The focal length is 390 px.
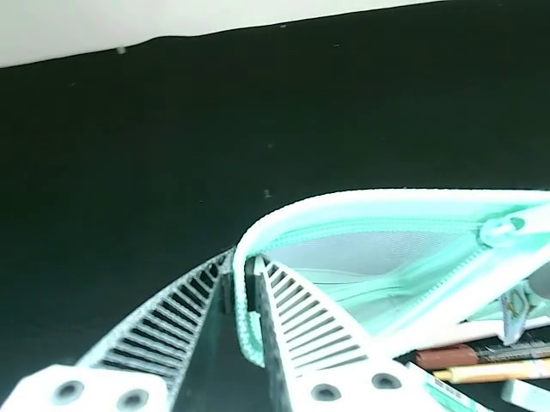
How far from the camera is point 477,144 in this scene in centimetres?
31.2

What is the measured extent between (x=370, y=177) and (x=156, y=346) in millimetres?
251

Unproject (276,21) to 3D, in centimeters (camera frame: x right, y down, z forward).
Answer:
(0.9, -15.9, 34.9)

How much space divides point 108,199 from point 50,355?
0.399 feet

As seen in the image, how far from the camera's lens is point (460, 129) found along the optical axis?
0.316 m

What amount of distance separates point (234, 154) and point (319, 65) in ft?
0.350

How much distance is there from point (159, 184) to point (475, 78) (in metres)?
0.275

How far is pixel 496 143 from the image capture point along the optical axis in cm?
31.2

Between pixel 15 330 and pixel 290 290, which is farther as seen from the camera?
pixel 15 330

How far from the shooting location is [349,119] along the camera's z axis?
0.322 metres

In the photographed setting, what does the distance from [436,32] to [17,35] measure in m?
0.374

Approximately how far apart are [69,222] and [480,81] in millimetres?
354

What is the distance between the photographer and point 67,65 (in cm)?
34.2

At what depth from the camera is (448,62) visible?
1.089 feet

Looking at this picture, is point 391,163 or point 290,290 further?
point 391,163

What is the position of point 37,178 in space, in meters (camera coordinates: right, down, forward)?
(-0.186, -0.019, 0.320)

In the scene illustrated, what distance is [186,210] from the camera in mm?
308

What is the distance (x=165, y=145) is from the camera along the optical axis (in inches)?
12.68

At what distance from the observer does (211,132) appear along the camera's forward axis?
32.4cm

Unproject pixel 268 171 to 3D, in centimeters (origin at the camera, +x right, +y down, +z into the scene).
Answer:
(0.2, -2.4, 31.4)

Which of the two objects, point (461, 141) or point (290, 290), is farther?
point (461, 141)
